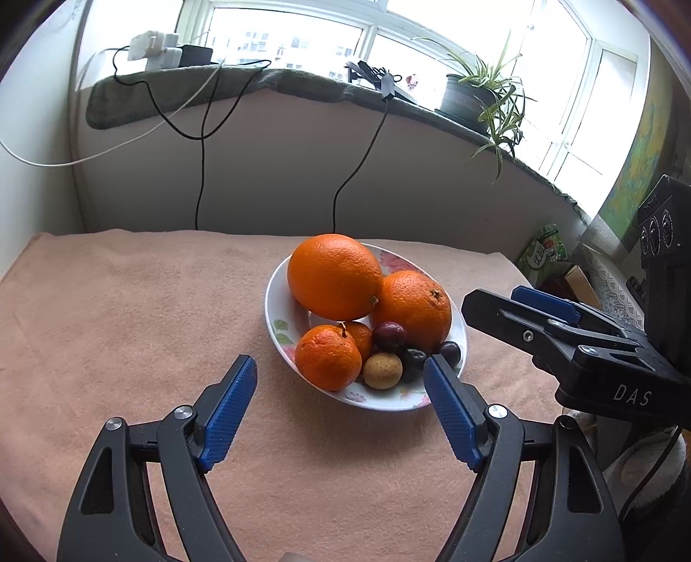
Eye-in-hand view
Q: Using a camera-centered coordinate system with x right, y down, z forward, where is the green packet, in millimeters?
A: 650, -108, 665
